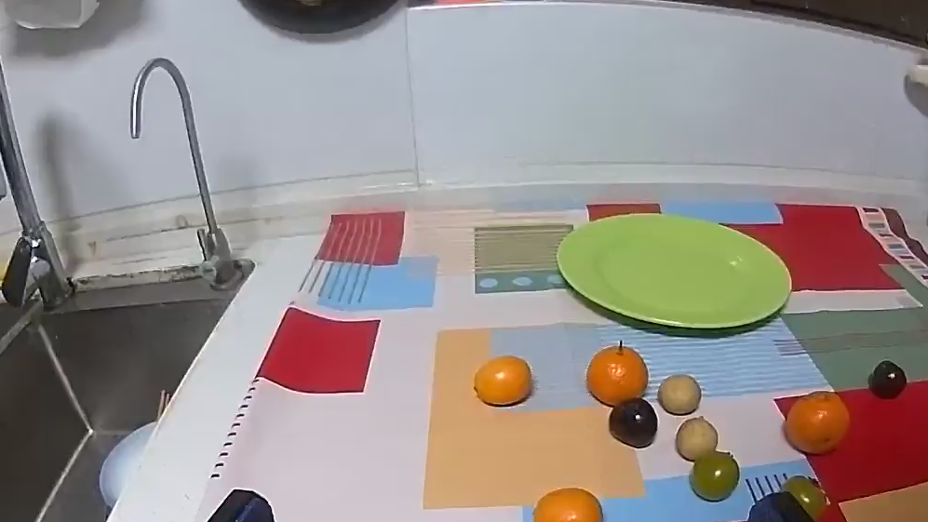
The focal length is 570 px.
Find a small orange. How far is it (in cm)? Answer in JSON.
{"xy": [618, 370], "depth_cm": 36.0}
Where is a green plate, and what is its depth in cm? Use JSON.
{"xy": [669, 270], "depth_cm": 52.3}
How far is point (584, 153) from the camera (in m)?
0.620
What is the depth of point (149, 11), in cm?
47.5
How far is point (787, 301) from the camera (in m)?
0.480
